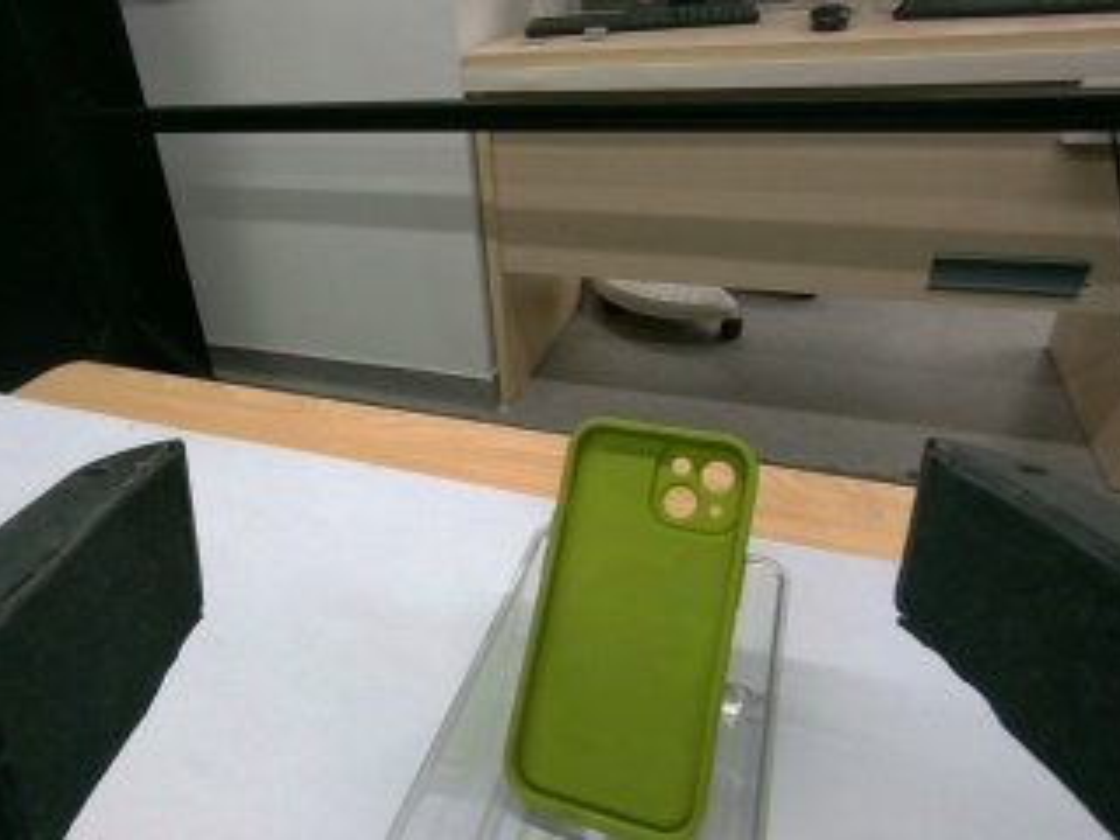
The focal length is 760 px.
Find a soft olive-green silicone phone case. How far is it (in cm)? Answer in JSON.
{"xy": [610, 761], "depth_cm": 28.5}
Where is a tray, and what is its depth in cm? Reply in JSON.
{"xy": [460, 803], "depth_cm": 28.0}
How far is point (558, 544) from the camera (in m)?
0.311
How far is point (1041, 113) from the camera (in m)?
0.833
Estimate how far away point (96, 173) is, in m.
1.466
